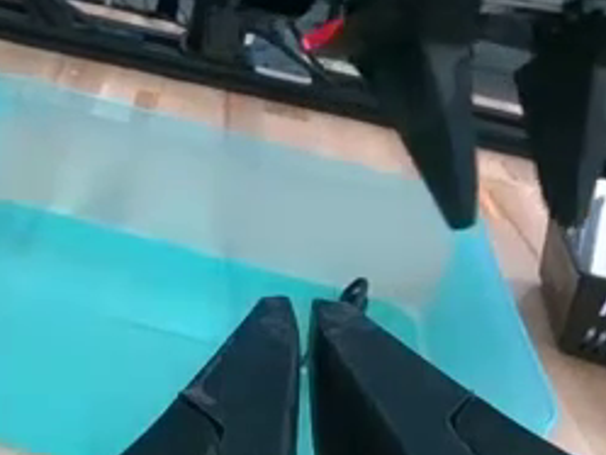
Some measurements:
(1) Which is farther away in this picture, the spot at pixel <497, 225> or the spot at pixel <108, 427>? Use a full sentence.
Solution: Checking the spot at pixel <497, 225> against the spot at pixel <108, 427>, the farther from the camera turns out to be the spot at pixel <497, 225>.
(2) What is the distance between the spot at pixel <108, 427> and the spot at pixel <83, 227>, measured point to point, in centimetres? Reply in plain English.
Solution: Straight-line distance, the spot at pixel <108, 427> to the spot at pixel <83, 227>: 16.8 cm.
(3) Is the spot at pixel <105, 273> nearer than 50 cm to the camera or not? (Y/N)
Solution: Y
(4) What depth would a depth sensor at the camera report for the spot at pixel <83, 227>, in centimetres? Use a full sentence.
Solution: The distance from the camera to the spot at pixel <83, 227> is 41.2 cm.
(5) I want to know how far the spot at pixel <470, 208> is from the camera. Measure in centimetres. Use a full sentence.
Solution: Measured from the camera, the spot at pixel <470, 208> is 25.2 cm away.
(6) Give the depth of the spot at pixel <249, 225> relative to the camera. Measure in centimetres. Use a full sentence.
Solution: From the look of it, the spot at pixel <249, 225> is 42.5 cm from the camera.
